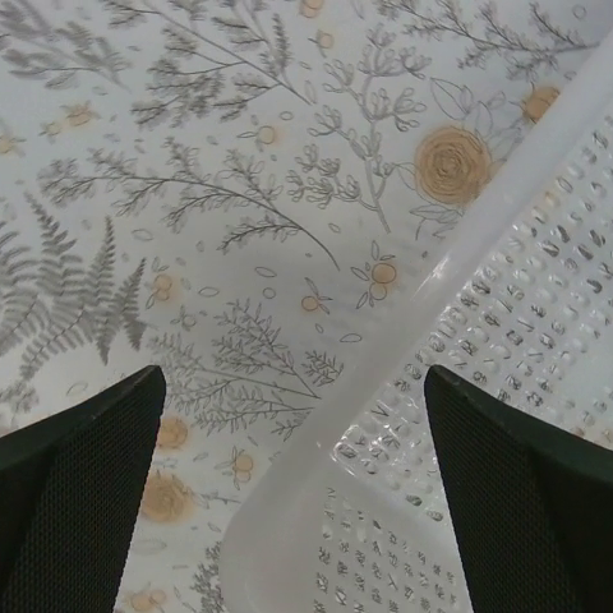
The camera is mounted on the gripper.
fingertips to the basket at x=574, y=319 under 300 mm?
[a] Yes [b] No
a
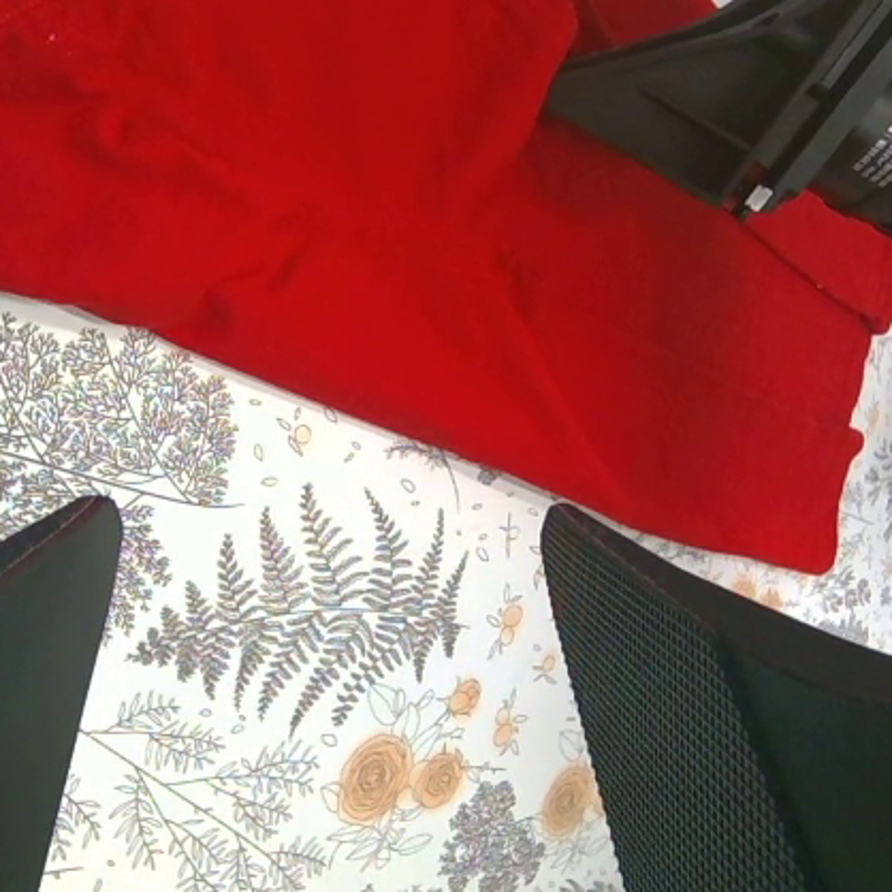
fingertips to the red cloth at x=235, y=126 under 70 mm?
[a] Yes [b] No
b
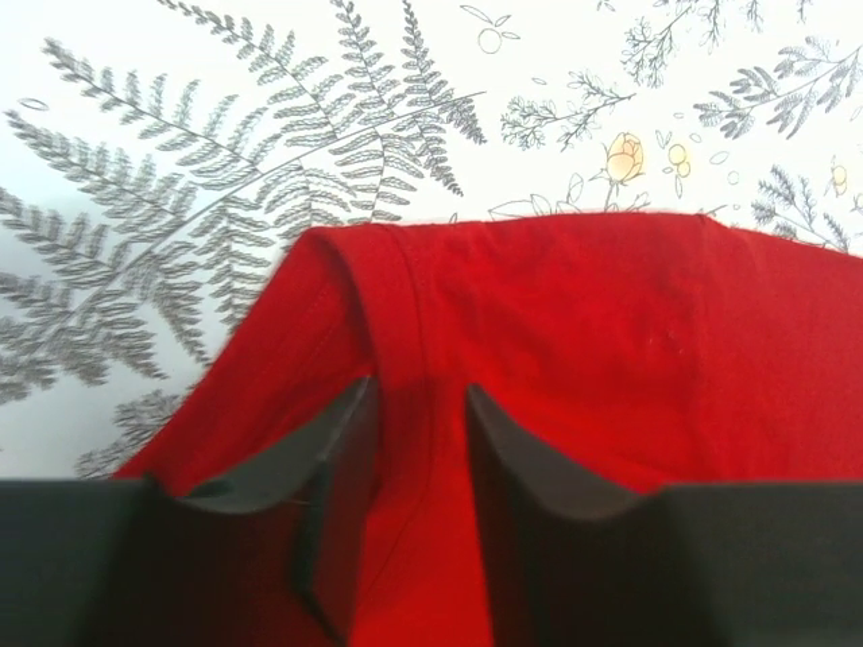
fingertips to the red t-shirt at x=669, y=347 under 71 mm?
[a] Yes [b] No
b
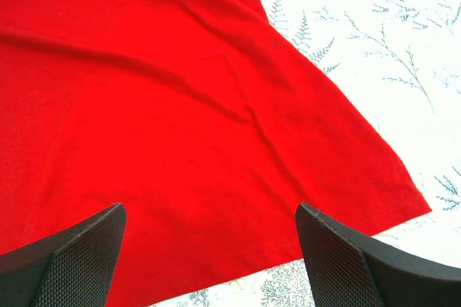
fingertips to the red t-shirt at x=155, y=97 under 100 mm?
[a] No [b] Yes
a
